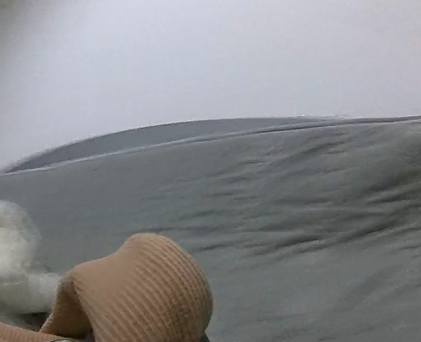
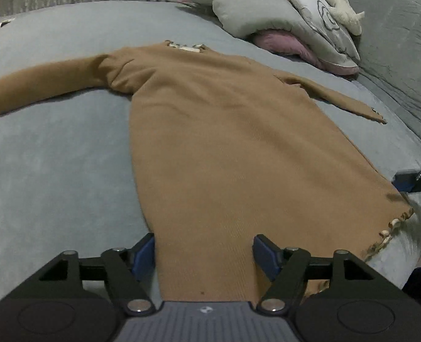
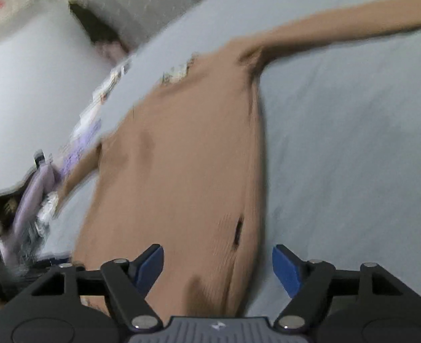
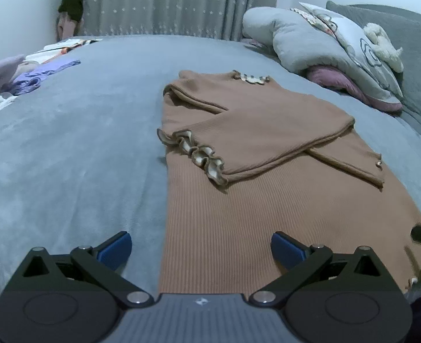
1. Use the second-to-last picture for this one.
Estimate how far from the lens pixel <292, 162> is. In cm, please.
18.1 cm
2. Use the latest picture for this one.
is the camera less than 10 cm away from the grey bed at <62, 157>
no
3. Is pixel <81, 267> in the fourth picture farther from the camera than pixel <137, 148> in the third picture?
no
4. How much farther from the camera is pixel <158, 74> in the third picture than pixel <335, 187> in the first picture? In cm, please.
10.1 cm
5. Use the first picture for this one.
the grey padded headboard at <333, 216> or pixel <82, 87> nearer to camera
the grey padded headboard at <333, 216>
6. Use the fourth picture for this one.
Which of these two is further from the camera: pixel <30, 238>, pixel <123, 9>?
pixel <123, 9>
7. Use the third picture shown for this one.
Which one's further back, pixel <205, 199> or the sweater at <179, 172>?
the sweater at <179, 172>
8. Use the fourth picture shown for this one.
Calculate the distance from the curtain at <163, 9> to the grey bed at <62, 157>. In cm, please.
251.1 cm
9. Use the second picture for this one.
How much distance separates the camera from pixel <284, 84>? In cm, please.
40.9 cm
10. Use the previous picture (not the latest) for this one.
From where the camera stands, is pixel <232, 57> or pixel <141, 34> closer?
pixel <232, 57>
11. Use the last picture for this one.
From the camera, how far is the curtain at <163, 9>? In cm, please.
188.4 cm
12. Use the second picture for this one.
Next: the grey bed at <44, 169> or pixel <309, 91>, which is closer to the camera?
the grey bed at <44, 169>
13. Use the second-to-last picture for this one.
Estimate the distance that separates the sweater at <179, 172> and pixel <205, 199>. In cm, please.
6.4 cm
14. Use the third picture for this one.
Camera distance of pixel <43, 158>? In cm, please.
98.5 cm
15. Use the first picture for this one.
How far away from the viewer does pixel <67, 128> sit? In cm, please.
127.0 cm
